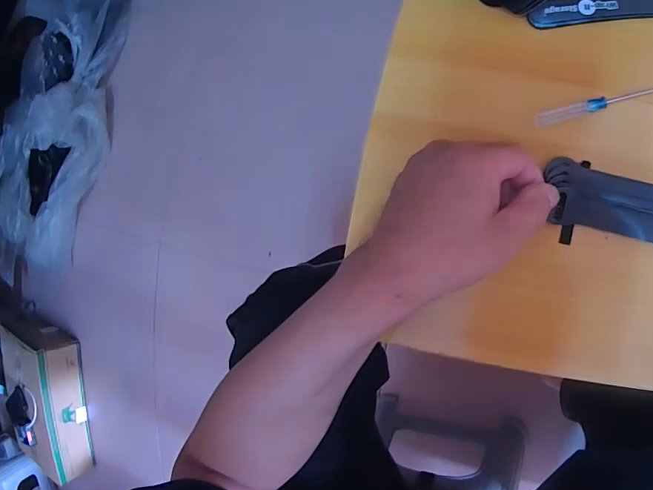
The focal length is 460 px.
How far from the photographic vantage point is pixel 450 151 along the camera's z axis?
0.807 ft

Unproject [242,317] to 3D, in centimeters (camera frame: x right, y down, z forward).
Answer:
(-7.7, 6.1, 40.0)

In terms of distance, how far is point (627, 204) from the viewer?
264 millimetres

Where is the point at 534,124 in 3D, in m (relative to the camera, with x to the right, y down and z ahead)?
(0.139, -0.086, 0.286)

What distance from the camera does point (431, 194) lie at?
0.788 feet

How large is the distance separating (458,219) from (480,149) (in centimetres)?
4.4

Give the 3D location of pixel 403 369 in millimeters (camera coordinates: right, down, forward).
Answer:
(138, 232, 832)

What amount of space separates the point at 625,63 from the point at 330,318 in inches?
10.63

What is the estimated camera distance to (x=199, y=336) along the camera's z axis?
1.01 metres

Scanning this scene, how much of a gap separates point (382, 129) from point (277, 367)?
0.597 ft

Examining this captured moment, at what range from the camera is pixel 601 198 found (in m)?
0.27

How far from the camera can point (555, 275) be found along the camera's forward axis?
0.957 feet

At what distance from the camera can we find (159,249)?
1074 millimetres

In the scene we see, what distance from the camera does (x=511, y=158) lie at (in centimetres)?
25.6

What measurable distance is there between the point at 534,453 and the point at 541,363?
51.9 centimetres

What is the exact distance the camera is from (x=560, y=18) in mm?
276
